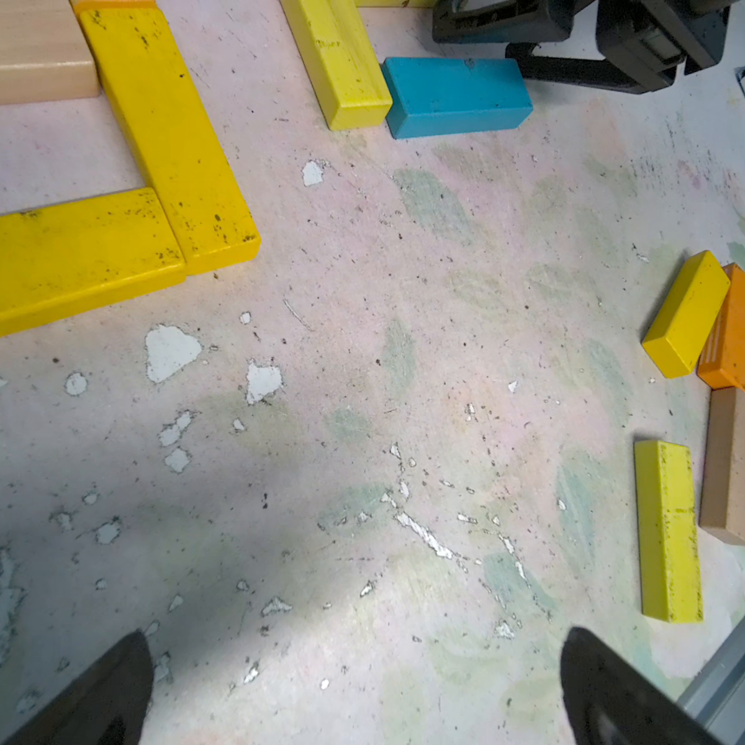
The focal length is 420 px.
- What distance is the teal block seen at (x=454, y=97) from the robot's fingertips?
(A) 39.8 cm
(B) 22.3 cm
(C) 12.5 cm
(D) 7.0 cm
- B
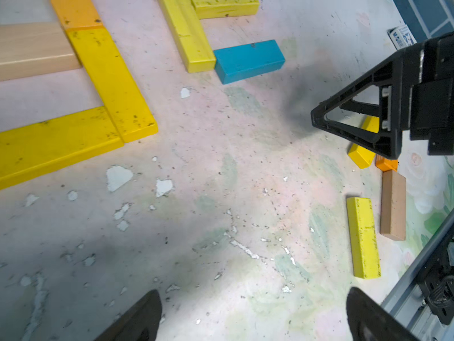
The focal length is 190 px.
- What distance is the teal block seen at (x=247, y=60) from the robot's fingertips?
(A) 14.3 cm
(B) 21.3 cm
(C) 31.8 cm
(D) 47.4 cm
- B
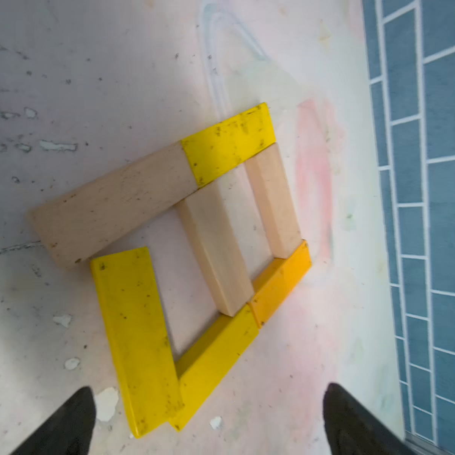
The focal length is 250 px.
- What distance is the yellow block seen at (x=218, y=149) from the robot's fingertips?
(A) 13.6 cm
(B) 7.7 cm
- A
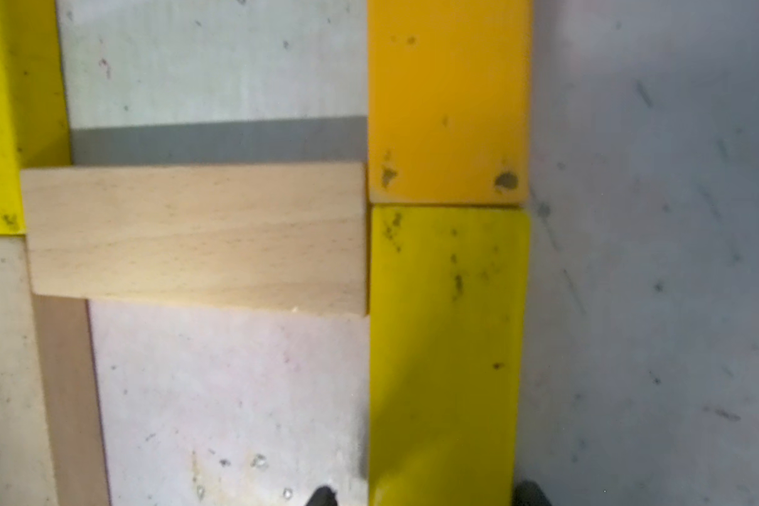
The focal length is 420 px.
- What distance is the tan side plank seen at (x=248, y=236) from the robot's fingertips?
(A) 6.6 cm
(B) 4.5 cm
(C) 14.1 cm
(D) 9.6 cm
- A
